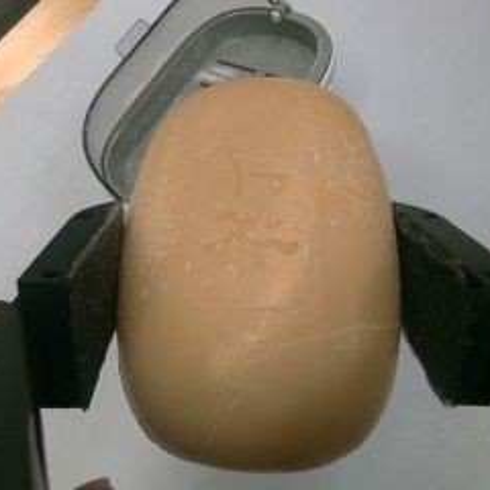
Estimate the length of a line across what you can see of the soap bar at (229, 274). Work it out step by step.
Actual span ≈ 5.7 cm
Endpoints: (121, 274), (397, 274)
Apparent span = 397 − 121 = 276 px
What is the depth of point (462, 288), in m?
0.076
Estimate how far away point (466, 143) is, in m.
0.232
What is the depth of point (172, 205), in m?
0.093
